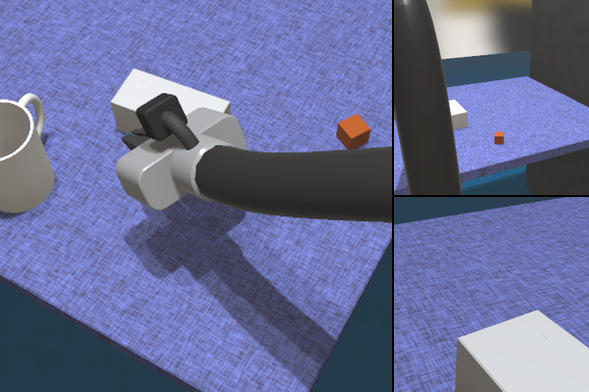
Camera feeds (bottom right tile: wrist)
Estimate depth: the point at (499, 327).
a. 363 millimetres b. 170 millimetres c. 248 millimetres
b. 170 millimetres
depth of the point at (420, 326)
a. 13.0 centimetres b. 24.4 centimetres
b. 24.4 centimetres
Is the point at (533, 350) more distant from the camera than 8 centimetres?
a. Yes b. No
a. Yes
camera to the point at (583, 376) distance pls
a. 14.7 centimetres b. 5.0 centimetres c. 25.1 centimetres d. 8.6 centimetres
a. 14.7 centimetres
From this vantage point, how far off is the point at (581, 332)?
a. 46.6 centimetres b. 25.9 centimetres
b. 25.9 centimetres
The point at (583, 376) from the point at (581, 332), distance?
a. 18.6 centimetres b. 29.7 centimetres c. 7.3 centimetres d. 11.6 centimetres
d. 11.6 centimetres
